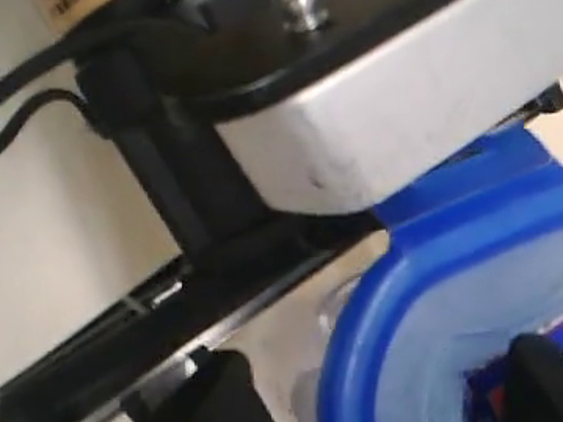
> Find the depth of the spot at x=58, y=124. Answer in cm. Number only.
25.9
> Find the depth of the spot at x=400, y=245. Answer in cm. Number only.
12.1
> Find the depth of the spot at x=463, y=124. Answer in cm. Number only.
11.4
